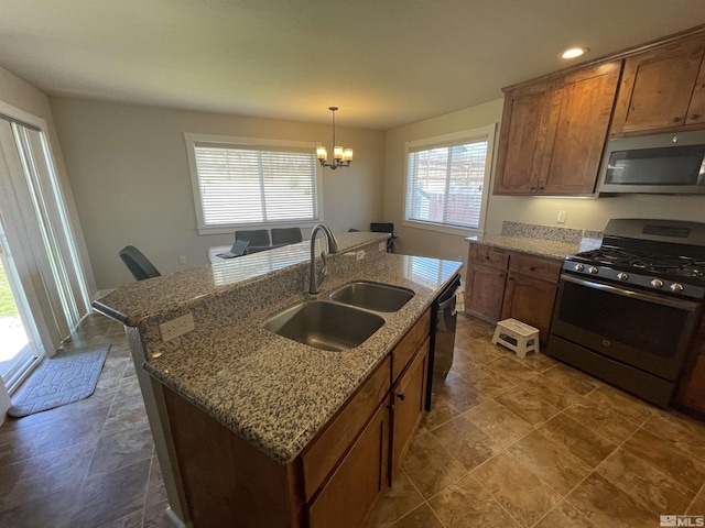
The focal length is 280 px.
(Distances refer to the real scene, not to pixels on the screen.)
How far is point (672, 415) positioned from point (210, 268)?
3017 mm

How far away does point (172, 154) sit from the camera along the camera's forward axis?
3.78 metres

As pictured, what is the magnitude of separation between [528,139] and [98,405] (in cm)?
423

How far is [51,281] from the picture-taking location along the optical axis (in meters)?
2.65

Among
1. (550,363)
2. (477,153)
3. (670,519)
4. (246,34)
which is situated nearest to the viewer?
(670,519)

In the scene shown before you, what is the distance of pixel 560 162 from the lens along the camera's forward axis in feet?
8.36

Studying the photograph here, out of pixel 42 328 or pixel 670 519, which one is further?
pixel 42 328

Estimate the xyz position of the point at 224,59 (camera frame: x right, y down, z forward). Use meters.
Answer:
(-1.04, -1.66, 2.27)

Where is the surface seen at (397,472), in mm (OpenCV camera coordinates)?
(227, 1063, 1423)

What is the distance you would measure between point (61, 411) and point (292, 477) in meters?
2.26

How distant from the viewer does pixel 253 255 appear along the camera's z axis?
68.2 inches

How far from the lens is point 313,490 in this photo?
2.47 feet

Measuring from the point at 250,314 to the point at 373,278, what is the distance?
786mm

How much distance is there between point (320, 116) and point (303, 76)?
5.11 feet

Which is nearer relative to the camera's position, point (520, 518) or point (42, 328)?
point (520, 518)

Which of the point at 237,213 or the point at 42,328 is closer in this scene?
the point at 42,328

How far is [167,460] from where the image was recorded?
3.67 ft

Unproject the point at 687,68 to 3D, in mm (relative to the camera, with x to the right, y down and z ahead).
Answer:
(2219, -1293, 1848)

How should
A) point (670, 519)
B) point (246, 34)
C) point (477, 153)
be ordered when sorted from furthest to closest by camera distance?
1. point (477, 153)
2. point (246, 34)
3. point (670, 519)

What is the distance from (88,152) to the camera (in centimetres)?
339

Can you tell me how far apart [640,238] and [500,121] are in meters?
1.82

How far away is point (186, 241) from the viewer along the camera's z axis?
13.5 feet

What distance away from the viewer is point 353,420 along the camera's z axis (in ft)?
2.90
